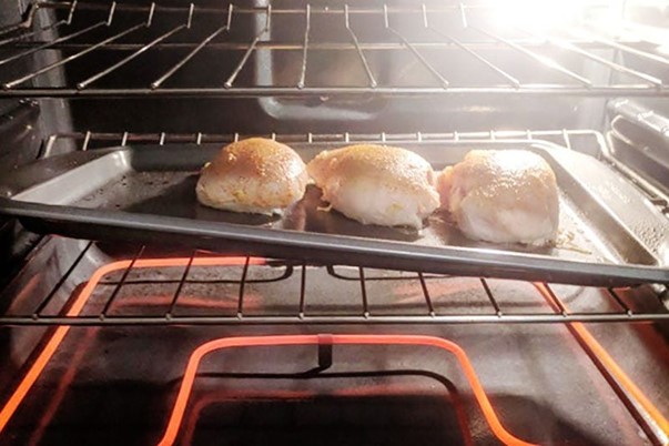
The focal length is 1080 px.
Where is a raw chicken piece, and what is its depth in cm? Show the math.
Pixel: (376, 184)
Edge pixels: (306, 166), (438, 200)
Apparent size = √((438 − 306)² + (200 − 166)²) = 136 px
Real size ≈ 10.5 cm
Distance = focal length × real size / apparent size = 1080 × 10.5 / 136 = 83.4 cm
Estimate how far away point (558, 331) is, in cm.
82.5
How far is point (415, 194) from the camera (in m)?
0.827
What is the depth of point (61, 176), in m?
0.833
